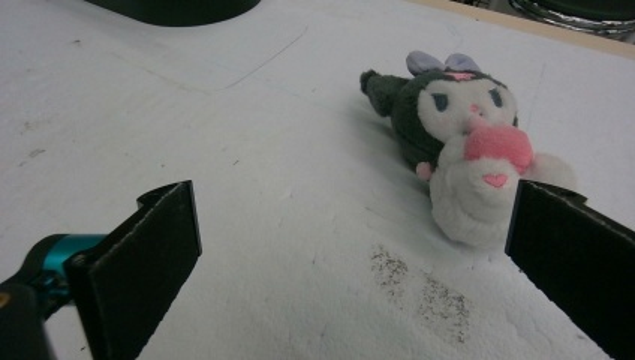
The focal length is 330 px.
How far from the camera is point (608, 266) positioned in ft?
0.216

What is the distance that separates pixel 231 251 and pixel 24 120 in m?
0.186

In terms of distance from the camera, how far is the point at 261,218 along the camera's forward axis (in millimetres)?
174

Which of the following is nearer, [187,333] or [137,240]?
[137,240]

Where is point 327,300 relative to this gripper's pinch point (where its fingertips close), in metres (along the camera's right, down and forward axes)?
(-0.004, 0.048, 0.034)

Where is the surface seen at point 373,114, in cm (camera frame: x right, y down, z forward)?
(4.0, -4.5, 22.9)

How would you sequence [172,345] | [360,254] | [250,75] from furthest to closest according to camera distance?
1. [250,75]
2. [360,254]
3. [172,345]

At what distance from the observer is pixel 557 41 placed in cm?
29.9

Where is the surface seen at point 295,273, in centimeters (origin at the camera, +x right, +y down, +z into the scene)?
(-1.0, 4.5, 15.4)

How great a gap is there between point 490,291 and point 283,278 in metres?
0.096

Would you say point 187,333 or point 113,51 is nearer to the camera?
point 187,333

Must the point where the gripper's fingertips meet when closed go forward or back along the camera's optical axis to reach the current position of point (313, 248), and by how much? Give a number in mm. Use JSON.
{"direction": "forward", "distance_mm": 50}

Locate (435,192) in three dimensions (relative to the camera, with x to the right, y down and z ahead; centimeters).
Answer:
(5.6, 0.6, 15.6)

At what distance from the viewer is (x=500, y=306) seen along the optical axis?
145 millimetres

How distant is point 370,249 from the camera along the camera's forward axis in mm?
163

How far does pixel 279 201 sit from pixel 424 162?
80 millimetres

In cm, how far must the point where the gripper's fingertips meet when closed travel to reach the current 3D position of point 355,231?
6.1

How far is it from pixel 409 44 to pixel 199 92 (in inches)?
7.31

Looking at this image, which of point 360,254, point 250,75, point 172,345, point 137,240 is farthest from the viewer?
point 250,75

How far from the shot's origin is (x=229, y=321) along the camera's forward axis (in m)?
0.140

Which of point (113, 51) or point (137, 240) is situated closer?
point (137, 240)

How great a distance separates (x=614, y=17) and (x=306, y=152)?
975 millimetres

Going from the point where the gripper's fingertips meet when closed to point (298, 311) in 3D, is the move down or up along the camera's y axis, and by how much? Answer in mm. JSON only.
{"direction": "down", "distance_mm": 51}

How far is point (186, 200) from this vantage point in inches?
3.34

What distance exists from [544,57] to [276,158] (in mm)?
252

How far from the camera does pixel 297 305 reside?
14.5 centimetres

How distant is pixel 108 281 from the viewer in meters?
0.057
